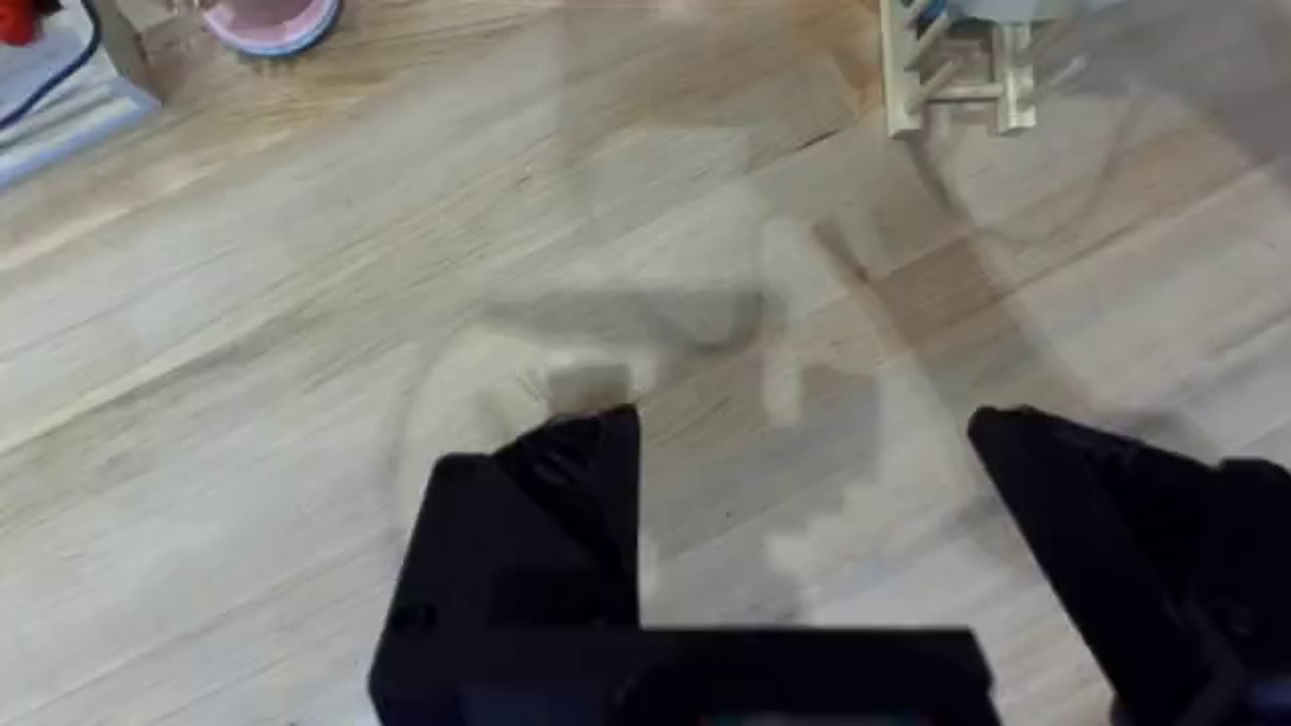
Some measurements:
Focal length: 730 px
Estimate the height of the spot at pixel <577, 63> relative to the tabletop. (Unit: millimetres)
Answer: around 0 mm
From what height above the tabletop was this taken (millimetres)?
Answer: around 431 mm
